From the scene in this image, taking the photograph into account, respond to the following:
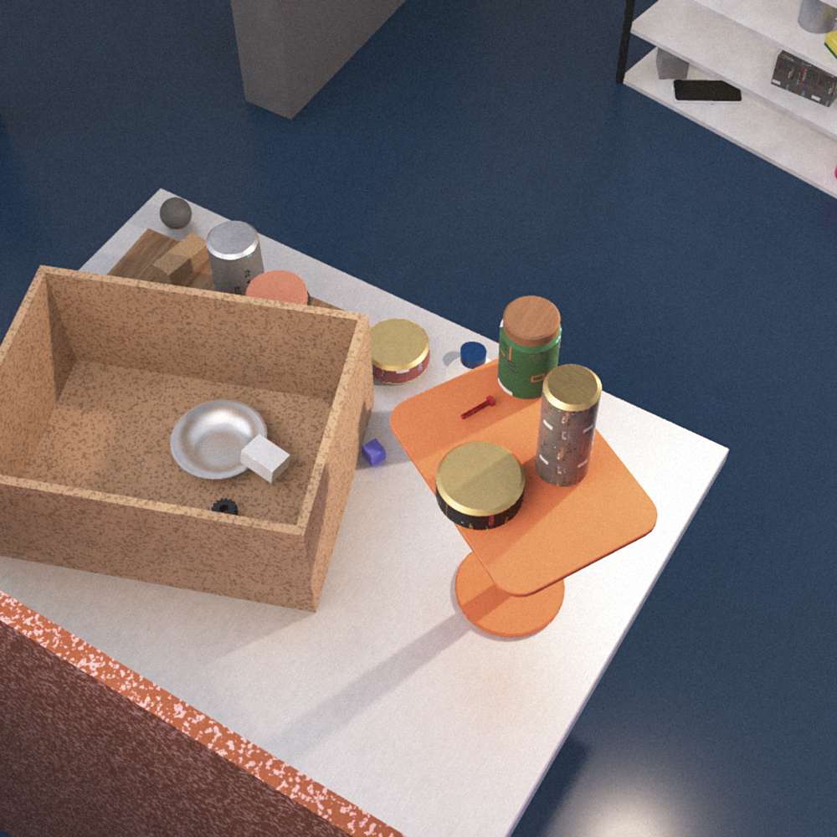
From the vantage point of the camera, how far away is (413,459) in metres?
1.332

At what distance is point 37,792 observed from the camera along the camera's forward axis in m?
1.606

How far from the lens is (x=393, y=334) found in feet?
5.604

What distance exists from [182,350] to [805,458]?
1.264 metres

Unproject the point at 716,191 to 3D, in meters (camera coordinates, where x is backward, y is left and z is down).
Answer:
(-2.829, -0.624, -0.476)

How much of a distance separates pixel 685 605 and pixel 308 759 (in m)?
1.019

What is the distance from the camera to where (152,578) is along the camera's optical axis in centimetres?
153.5

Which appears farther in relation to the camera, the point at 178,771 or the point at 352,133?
the point at 352,133

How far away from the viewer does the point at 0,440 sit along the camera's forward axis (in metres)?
1.546

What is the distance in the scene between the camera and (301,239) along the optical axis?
2.763 metres

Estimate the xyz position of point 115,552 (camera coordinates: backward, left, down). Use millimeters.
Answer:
(-1500, 336, 149)

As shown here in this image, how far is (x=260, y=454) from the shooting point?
1.581m

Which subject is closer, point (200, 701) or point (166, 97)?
point (200, 701)

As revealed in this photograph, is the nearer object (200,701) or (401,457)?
(200,701)

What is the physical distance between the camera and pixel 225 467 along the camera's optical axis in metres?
1.627

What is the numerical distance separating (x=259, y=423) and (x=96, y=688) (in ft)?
2.033

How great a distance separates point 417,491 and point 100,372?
44.2 centimetres
